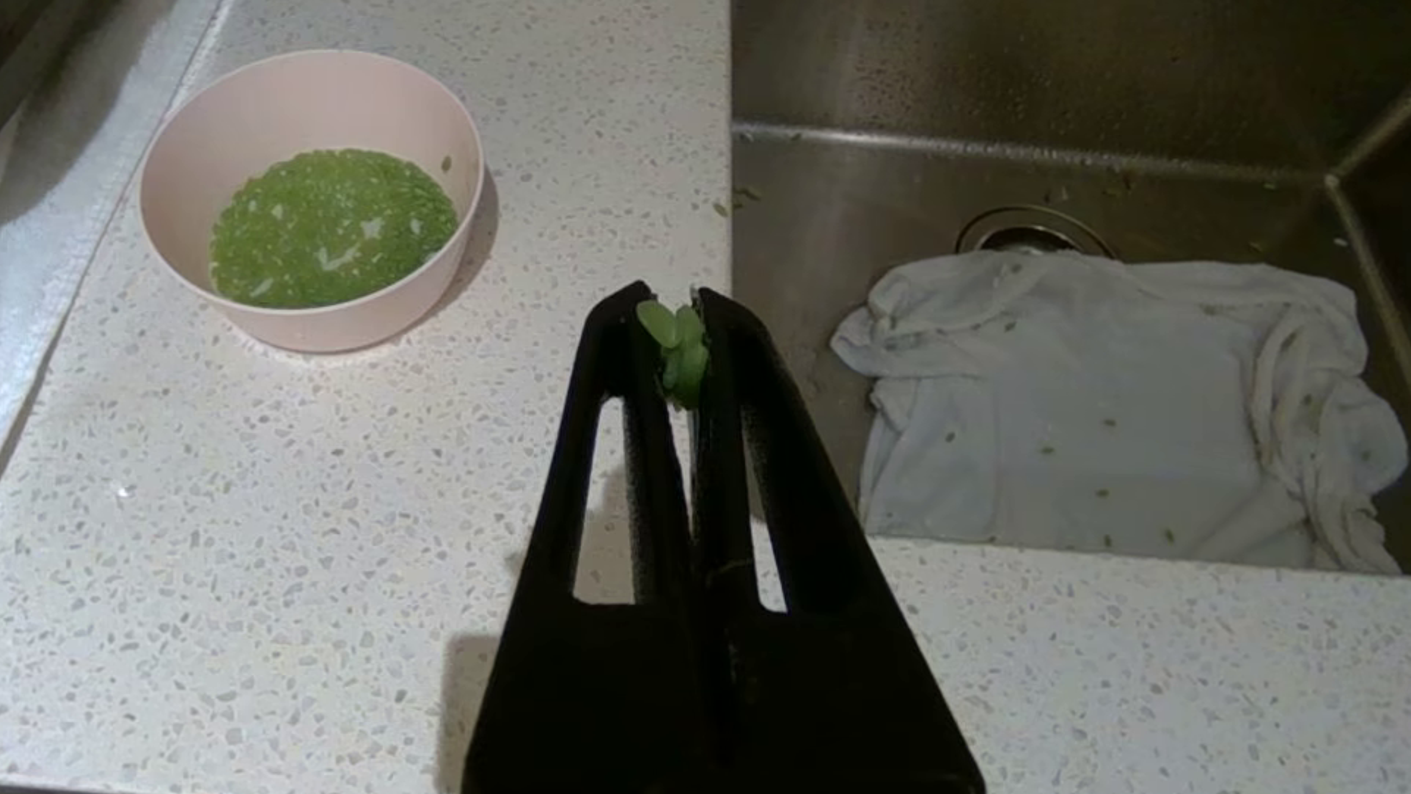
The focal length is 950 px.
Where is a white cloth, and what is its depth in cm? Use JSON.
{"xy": [1125, 407], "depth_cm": 54.3}
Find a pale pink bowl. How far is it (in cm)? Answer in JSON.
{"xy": [317, 99], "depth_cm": 36.4}
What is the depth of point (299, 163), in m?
0.373
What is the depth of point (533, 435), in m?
0.325
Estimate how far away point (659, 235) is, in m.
0.364
